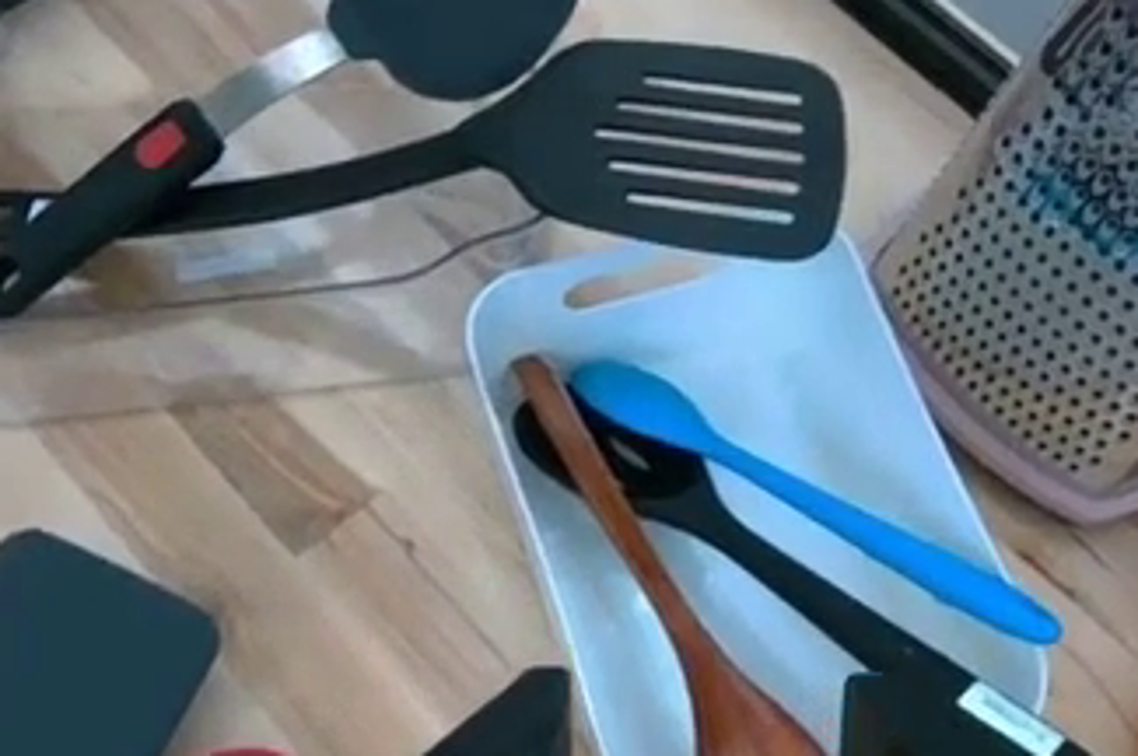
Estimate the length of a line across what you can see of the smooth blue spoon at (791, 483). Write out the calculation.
Actual size ~ 19.3 cm
Edge pixels: (582, 368), (1060, 632)
Size in the image = sqrt((1060 - 582)**2 + (632 - 368)**2) = 546 px
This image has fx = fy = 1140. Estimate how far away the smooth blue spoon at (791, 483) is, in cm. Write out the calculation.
Distance = focal length * actual size / size in the image = 1140 * 19.3 / 546 = 40.3 cm
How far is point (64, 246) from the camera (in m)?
0.416
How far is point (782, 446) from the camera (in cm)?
44.8
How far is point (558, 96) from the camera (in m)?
0.365
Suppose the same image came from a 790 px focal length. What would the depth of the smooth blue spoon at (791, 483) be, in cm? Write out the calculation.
Distance = focal length * actual size / size in the image = 790 * 19.3 / 546 = 27.9 cm
